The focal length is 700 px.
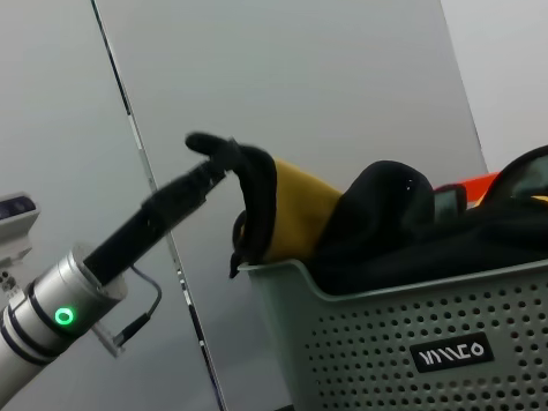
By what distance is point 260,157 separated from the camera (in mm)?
522

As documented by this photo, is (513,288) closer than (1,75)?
Yes

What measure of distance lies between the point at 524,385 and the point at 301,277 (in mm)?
173

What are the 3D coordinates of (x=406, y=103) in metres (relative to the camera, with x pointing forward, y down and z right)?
(0.800, -0.116, 0.151)

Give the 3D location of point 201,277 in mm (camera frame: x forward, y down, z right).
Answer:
(734, 76, -76)

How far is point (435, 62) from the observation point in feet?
2.657

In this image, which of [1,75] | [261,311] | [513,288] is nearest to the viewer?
[513,288]

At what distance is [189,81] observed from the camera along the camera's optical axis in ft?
2.410

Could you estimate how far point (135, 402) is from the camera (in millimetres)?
717

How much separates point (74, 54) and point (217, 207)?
0.702 feet

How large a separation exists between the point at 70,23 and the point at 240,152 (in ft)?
0.985

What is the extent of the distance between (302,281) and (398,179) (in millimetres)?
124

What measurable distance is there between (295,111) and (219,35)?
0.116 meters

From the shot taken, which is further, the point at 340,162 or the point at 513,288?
the point at 340,162

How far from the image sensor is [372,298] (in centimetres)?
51.9

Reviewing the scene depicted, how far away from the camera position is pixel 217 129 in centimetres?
74.2

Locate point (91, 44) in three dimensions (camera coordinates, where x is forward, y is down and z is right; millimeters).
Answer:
(709, -165, -186)

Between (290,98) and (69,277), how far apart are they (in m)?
0.368

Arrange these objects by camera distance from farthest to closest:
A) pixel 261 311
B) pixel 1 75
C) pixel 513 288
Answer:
pixel 1 75 > pixel 261 311 > pixel 513 288

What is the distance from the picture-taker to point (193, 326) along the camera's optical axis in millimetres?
729

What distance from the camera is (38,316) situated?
47.5 centimetres

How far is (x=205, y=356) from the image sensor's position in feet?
2.401
